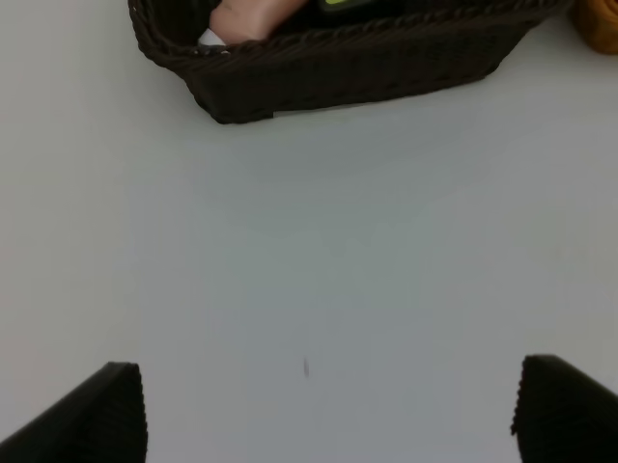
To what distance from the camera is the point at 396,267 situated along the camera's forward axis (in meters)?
0.416

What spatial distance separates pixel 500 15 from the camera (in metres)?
0.380

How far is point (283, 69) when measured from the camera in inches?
15.46

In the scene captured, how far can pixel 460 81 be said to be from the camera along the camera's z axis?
46.7cm

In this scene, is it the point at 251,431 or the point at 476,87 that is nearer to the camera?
the point at 251,431

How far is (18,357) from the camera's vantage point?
0.383 meters

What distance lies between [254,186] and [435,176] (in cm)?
13.7

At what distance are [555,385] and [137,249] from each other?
1.160 ft

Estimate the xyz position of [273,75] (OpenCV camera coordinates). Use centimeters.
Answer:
(-2.7, -10.8, 39.7)

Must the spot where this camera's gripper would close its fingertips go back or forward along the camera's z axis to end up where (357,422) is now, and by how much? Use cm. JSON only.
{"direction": "forward", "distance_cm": 25.0}

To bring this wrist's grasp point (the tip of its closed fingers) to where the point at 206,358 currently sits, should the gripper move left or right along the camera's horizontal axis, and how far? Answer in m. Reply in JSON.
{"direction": "left", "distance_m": 0.074}

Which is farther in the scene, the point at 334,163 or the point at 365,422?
the point at 334,163

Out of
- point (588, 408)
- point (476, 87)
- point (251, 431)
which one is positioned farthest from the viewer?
point (476, 87)

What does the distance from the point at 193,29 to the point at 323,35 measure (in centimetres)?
15.1

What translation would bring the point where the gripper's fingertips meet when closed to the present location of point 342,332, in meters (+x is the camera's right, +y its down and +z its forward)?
(0.016, 0.036, 0.273)

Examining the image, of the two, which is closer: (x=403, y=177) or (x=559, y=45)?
(x=403, y=177)

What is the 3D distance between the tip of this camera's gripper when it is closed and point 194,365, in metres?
0.279

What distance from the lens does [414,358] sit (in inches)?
15.39

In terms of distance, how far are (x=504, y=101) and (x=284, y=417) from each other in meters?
0.300

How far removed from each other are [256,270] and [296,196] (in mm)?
66

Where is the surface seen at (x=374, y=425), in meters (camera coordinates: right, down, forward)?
(0.038, 0.121, 0.373)

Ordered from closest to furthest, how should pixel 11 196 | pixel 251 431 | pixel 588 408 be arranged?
1. pixel 588 408
2. pixel 251 431
3. pixel 11 196

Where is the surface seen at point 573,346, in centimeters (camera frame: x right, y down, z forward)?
(17.4, 7.5, 39.6)

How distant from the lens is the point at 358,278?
1.354ft

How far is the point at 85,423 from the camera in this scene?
9.5 centimetres

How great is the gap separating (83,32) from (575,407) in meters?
0.494

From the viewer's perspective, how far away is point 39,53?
0.478 metres
